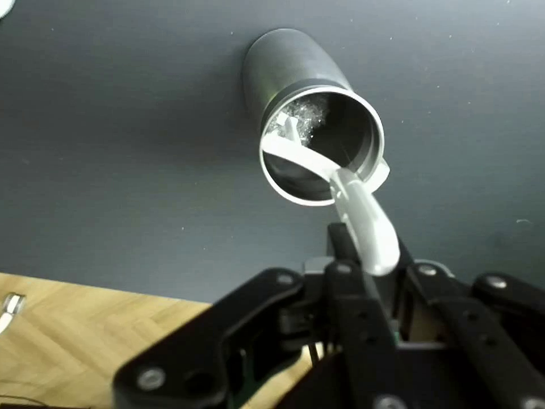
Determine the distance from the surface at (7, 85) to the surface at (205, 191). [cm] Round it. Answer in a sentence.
A straight line from the surface at (7, 85) to the surface at (205, 191) would be 24 cm long.
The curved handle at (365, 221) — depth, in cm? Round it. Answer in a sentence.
Measured from the camera, the curved handle at (365, 221) is 15 cm away.
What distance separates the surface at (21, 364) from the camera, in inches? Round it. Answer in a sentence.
In this image, the depth of the surface at (21, 364) is roughly 67 in.
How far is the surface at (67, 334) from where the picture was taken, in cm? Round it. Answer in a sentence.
From the viewpoint of this photo, the surface at (67, 334) is 164 cm away.
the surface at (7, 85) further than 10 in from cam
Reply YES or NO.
YES.
